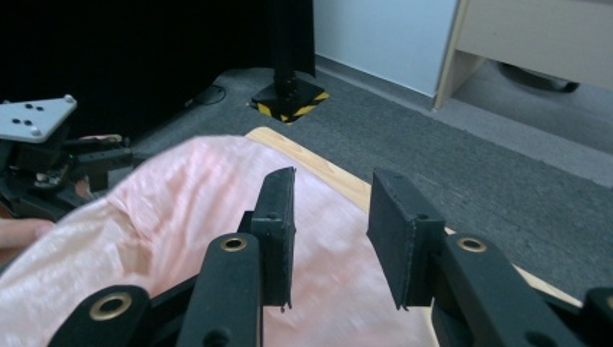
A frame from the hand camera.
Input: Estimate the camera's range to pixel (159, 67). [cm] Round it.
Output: 151 cm
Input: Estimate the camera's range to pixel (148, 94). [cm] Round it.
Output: 153 cm
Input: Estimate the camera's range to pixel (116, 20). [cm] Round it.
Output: 126 cm
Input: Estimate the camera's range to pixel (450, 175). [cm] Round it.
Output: 130 cm
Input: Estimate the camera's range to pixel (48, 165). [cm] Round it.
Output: 25 cm
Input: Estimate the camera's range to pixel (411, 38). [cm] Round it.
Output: 144 cm
